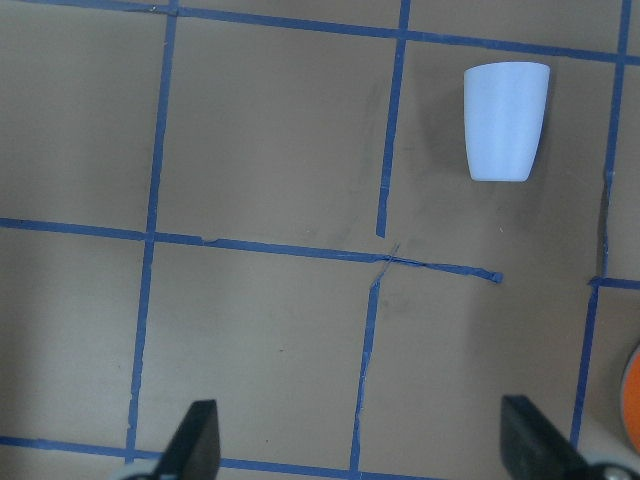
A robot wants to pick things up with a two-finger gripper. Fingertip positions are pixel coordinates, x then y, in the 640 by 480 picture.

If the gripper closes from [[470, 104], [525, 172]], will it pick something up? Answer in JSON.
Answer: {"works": false, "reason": "too_narrow"}

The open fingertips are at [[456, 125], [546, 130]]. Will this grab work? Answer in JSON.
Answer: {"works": true}

